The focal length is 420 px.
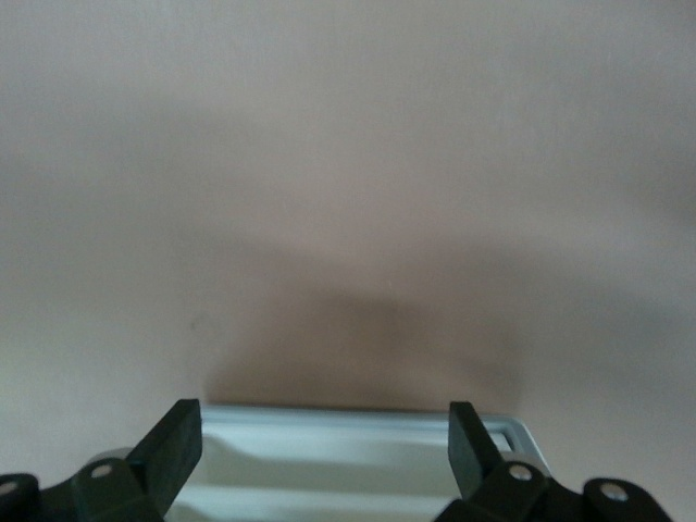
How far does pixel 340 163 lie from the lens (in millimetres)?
291

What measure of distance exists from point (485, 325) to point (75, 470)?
405 millimetres

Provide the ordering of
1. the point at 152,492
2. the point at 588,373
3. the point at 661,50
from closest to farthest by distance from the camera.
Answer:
the point at 152,492
the point at 661,50
the point at 588,373

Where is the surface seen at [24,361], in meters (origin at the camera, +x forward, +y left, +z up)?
(0.364, 0.285, -0.084)

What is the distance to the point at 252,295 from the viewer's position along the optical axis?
12.92 inches

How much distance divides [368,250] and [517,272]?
0.362 feet

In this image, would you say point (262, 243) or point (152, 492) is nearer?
point (152, 492)

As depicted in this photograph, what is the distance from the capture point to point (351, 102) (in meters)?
0.278

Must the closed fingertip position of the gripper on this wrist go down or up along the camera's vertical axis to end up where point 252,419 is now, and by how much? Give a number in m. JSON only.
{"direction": "down", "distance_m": 0.065}

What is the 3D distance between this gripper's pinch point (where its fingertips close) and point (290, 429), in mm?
195

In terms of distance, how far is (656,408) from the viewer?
338 mm

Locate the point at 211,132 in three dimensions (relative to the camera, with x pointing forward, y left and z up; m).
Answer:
(0.290, 0.097, 0.092)

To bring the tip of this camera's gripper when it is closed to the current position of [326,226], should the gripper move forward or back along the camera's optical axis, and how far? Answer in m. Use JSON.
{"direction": "forward", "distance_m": 0.142}

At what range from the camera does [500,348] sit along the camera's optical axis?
32.9 centimetres

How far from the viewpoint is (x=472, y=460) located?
0.118 meters

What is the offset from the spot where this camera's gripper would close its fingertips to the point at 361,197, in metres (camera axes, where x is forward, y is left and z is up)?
(0.134, -0.017, 0.110)

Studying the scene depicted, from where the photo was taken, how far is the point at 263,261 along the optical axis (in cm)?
31.8

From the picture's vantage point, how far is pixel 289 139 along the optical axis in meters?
0.288

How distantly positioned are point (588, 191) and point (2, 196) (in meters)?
0.426

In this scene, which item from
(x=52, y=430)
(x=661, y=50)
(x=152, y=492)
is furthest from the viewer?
(x=52, y=430)

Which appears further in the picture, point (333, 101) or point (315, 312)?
point (315, 312)

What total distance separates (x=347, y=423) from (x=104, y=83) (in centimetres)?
30.8

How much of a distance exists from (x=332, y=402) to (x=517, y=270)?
18.4cm

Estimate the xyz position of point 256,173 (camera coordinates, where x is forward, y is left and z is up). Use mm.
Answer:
(297, 67, 65)

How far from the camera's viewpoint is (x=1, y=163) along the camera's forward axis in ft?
1.008

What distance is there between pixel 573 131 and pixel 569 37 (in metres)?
0.056

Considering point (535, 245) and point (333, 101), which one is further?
point (535, 245)
